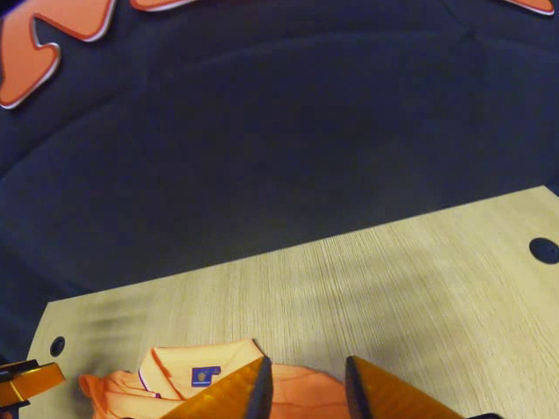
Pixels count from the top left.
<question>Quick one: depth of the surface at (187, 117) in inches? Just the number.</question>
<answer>9.7</answer>
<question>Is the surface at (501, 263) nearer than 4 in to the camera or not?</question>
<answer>No</answer>
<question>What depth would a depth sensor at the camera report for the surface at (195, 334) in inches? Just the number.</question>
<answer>12.1</answer>
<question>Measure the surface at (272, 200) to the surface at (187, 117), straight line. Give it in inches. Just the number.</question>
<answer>5.8</answer>
